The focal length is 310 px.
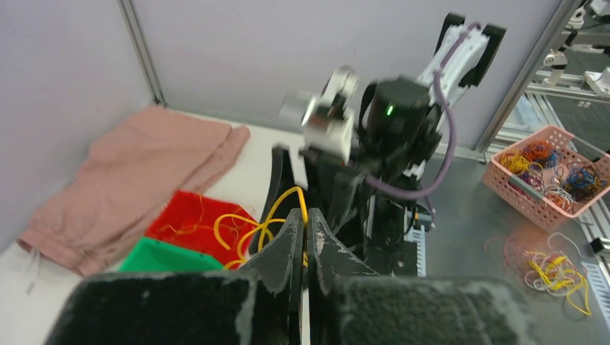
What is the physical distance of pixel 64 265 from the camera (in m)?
0.57

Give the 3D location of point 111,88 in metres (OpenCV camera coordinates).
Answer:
(-0.539, -0.232, 0.836)

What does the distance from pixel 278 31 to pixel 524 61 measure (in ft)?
1.94

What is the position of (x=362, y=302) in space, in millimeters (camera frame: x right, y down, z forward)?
(5, 13, 32)

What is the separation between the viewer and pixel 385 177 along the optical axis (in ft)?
1.12

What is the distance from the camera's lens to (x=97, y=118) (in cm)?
80.7

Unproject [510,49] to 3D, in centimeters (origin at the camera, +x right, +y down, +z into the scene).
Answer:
(45.6, -28.3, 70.1)

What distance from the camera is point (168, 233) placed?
0.62 m

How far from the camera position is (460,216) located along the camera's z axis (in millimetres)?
738

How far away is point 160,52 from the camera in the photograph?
0.91 metres

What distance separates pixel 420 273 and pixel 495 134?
0.47 meters

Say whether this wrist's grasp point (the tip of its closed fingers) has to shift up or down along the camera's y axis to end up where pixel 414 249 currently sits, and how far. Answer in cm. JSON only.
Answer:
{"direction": "down", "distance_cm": 14.5}

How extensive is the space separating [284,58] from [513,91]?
584 mm

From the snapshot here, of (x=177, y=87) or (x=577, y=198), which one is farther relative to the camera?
(x=177, y=87)

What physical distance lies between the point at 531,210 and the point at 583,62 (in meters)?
0.94

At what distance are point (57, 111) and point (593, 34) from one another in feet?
4.32

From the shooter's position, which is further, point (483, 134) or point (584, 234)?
point (483, 134)

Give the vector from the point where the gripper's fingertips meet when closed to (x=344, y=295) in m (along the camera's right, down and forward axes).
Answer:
(0.006, -0.006, -0.116)

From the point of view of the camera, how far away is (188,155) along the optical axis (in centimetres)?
80.3

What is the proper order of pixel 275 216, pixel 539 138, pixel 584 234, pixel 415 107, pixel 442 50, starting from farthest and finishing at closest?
pixel 539 138, pixel 584 234, pixel 442 50, pixel 275 216, pixel 415 107

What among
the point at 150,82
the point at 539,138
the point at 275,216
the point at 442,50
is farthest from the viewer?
the point at 150,82

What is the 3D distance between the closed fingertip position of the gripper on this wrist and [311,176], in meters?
0.18

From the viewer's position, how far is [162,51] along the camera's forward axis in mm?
907

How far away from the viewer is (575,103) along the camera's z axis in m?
1.13

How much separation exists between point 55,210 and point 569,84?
1.66 metres

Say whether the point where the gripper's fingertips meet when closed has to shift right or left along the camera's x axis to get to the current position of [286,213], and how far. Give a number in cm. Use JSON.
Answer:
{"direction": "left", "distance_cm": 2.3}

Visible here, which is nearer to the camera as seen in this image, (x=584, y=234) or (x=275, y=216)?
(x=275, y=216)
